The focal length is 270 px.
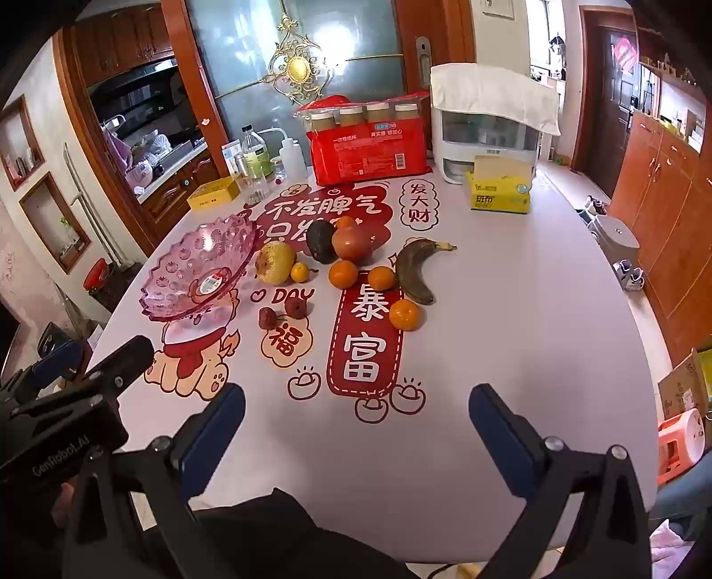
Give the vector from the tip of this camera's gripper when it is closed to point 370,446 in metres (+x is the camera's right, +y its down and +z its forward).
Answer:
(0.014, 0.121, 0.150)

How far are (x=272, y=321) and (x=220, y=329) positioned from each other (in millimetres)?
108

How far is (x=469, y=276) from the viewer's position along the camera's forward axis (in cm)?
40.7

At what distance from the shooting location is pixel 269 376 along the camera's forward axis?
35.2 centimetres

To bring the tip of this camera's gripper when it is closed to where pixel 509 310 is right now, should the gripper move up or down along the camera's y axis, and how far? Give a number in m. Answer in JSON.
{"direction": "up", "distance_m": 0.031}

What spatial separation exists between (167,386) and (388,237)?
0.48m

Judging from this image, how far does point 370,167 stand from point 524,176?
1.202 ft

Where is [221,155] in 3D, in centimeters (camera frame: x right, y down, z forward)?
(-47.3, -53.0, 76.0)

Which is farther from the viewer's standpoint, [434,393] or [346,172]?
[346,172]

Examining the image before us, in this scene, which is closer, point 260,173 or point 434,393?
point 434,393

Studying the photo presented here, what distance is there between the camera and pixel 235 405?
10.3cm

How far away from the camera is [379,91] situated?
58.8 cm

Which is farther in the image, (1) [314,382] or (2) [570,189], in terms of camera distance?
(2) [570,189]

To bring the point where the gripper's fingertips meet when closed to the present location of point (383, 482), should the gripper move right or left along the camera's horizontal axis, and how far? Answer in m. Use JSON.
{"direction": "right", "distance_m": 0.028}

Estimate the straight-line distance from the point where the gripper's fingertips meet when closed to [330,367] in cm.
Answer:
22.7

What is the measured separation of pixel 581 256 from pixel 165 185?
198.4 cm

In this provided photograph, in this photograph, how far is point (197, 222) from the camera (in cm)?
68.9

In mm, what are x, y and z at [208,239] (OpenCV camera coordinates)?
(-328, -148, 527)

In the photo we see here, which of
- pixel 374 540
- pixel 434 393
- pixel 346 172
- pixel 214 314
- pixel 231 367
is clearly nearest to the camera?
pixel 374 540

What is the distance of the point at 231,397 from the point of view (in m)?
0.10

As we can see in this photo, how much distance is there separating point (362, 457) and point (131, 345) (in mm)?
256

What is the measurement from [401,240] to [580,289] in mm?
342

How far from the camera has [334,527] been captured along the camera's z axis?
224 millimetres

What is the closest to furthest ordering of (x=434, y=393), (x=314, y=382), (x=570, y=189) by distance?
(x=434, y=393)
(x=314, y=382)
(x=570, y=189)

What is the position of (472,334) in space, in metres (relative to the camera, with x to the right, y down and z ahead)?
(0.156, 0.037, 0.346)

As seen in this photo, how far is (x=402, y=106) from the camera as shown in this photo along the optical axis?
51.0cm

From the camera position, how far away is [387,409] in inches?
11.96
